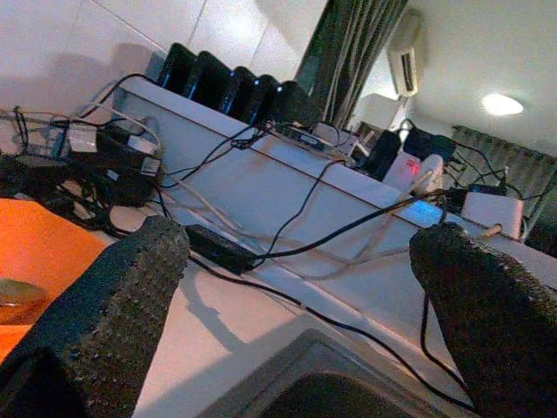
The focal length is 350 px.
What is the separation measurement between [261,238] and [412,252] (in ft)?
1.674

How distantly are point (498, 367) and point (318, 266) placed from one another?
1.671ft

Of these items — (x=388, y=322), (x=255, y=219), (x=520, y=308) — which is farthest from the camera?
(x=255, y=219)

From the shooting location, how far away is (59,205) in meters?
0.479

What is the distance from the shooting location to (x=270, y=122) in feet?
1.851

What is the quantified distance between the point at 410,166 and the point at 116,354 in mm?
566

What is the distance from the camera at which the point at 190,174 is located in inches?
27.10

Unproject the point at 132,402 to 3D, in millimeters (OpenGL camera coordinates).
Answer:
(-28, -39, -69)

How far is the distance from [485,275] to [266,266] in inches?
21.21

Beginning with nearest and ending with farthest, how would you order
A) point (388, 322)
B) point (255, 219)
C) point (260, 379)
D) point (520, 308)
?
point (520, 308)
point (260, 379)
point (388, 322)
point (255, 219)

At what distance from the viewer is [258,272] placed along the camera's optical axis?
0.601 meters

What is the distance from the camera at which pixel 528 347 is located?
0.211ft

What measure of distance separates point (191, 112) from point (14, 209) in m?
0.409

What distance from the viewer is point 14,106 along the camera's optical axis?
25.26 inches

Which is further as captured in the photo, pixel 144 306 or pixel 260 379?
pixel 260 379

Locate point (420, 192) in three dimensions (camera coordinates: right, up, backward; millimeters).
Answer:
(213, 17, -523)

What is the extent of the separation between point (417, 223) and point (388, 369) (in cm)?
20.9

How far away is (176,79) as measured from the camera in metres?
0.807

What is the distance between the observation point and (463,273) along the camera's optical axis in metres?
0.082

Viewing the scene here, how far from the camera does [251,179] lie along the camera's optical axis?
2.073 ft

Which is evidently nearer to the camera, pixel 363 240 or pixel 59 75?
pixel 363 240

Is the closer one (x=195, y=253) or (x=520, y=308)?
(x=520, y=308)

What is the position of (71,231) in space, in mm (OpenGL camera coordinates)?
(-204, -28, -352)
